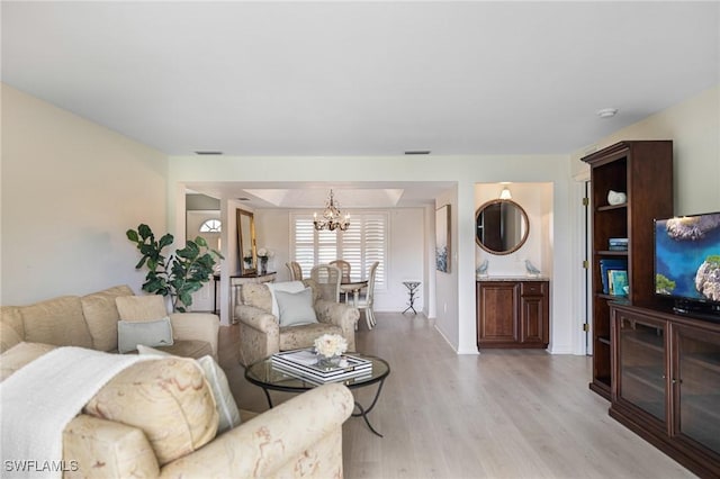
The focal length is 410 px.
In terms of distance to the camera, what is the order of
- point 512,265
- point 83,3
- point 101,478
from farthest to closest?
point 512,265
point 83,3
point 101,478

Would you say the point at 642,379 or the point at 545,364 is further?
the point at 545,364

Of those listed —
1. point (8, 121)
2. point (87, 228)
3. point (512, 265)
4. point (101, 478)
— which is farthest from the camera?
point (512, 265)

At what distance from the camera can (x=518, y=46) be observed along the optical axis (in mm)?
2197

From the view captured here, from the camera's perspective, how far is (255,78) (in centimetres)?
261

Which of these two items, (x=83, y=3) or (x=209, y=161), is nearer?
(x=83, y=3)

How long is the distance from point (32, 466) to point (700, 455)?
311 centimetres

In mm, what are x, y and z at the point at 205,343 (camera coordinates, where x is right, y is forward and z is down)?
(-1291, 3461, 868)

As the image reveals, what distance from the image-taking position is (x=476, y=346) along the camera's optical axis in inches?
196

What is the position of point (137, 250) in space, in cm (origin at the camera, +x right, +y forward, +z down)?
(-230, 429, 11)

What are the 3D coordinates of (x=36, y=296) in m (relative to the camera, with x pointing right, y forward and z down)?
(-2.31, 2.97, 0.41)

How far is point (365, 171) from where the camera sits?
4.90 meters

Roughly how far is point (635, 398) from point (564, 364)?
1.63 metres

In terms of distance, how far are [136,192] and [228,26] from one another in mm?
2852

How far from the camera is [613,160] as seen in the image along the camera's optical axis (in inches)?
128

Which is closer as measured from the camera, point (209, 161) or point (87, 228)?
point (87, 228)

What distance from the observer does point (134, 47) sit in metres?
2.20

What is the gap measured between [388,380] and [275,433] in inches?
105

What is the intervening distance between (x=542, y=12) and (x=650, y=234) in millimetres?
1978

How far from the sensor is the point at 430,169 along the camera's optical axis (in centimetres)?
494

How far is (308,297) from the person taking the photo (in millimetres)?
4426

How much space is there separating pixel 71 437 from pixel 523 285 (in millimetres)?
4846

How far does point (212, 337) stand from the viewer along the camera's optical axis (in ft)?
11.7
